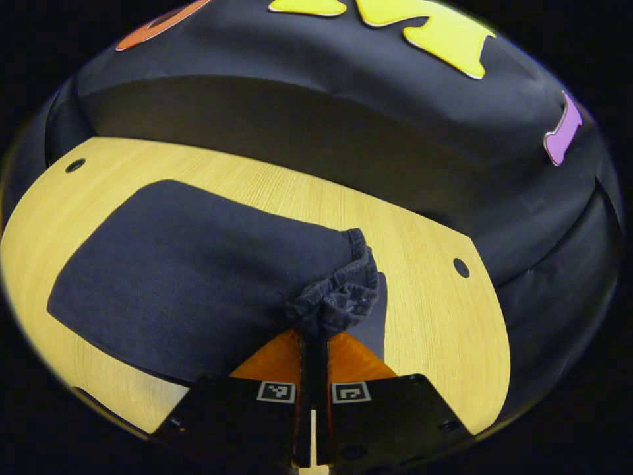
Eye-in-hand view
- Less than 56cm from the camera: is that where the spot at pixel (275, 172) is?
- Yes
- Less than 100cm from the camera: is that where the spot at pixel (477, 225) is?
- Yes
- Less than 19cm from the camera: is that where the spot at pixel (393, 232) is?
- No
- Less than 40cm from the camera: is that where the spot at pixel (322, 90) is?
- Yes
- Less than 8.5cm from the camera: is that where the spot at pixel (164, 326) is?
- No
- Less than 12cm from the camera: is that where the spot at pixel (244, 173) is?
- No
